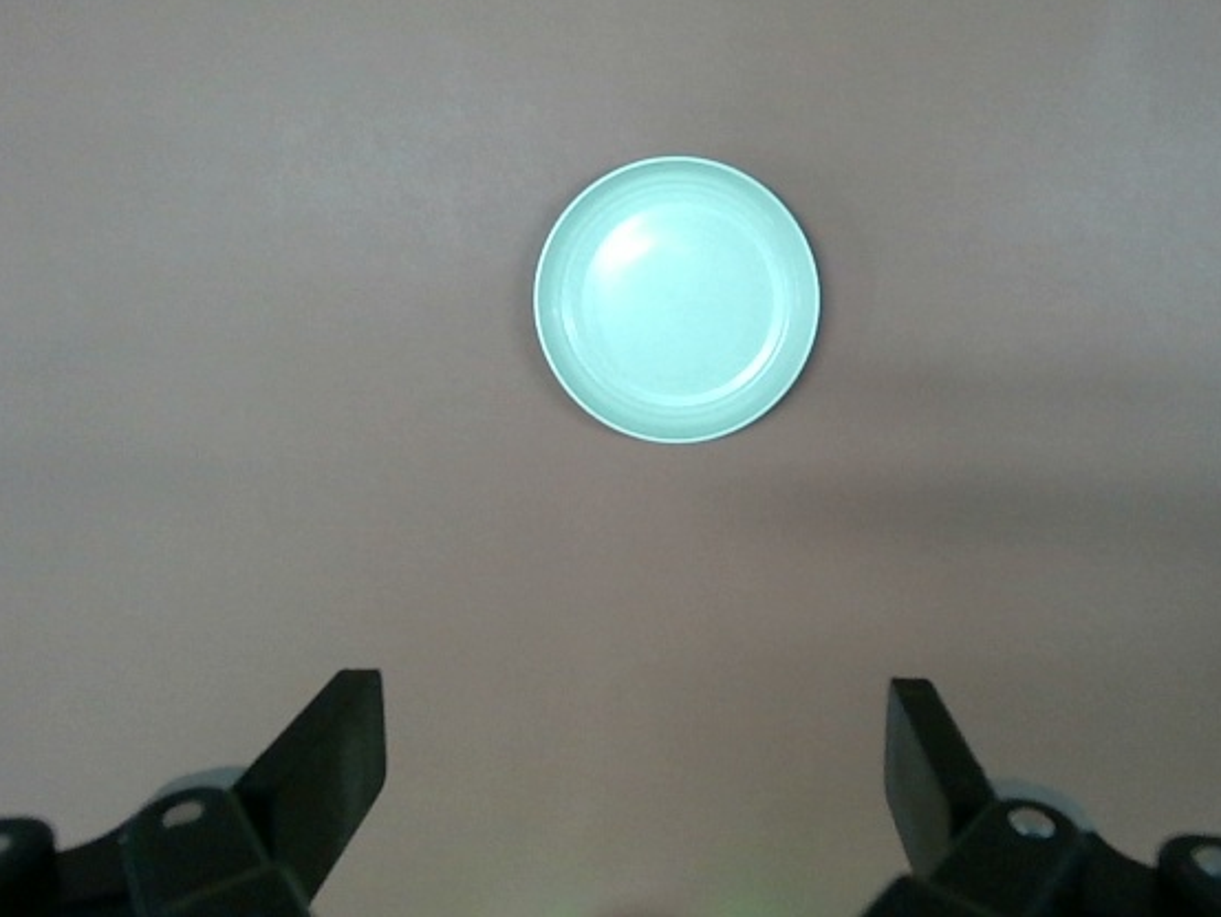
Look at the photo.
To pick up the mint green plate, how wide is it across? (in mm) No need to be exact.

199

